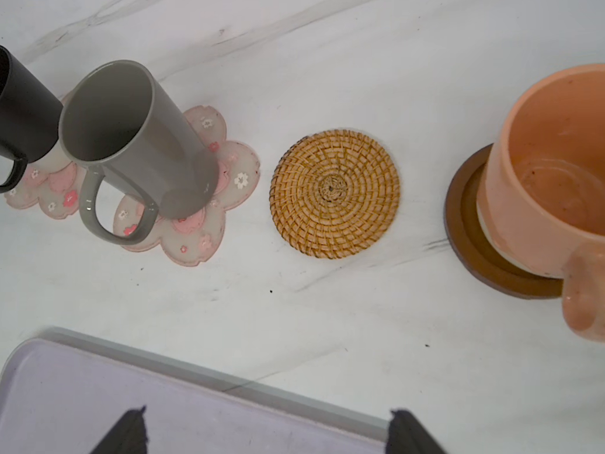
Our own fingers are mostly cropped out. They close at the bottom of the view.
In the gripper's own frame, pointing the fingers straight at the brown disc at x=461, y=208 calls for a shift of 5.5 inches right and 1.4 inches down.
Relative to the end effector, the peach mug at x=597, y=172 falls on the right.
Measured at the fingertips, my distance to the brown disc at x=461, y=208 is 9.6 inches.
